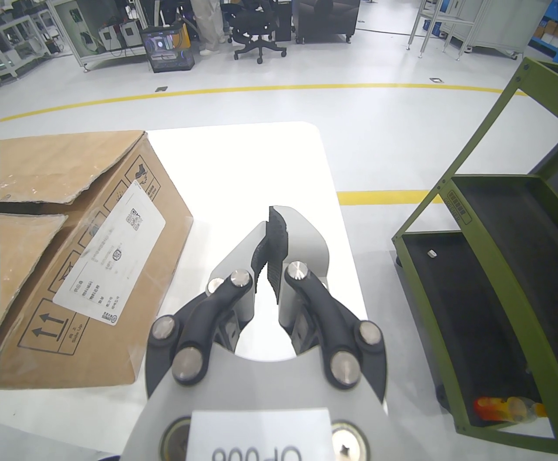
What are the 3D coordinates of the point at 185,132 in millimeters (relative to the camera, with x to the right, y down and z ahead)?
(-201, -220, 507)

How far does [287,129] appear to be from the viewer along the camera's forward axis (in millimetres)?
485

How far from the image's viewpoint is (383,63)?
216.2 cm

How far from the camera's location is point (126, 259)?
210 millimetres

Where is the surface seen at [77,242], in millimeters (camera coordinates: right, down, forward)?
(-148, 15, 159)

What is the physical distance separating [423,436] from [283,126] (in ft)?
3.36

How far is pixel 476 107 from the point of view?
1627 mm

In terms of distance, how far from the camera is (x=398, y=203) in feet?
3.67

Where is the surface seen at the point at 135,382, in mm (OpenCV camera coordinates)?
(-152, 184, 233)

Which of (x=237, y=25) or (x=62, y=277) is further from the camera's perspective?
(x=237, y=25)

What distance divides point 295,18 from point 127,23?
2.07 metres

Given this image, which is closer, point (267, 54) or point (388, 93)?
point (388, 93)

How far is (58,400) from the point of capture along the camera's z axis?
8.75 inches

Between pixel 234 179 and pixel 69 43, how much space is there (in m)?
3.81

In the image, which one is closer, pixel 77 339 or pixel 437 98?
pixel 77 339

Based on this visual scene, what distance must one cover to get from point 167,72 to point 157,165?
2.85m

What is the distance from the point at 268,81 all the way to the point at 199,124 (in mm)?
902

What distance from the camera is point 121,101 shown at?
6.528ft

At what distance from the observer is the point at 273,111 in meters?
1.72

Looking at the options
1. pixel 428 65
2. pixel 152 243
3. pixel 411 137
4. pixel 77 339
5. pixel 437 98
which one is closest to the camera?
pixel 77 339

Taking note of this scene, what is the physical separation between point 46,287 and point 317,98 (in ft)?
6.88

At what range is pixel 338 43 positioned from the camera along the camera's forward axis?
2534mm

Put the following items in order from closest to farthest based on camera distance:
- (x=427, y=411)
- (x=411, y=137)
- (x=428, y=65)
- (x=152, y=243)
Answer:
(x=152, y=243), (x=427, y=411), (x=411, y=137), (x=428, y=65)
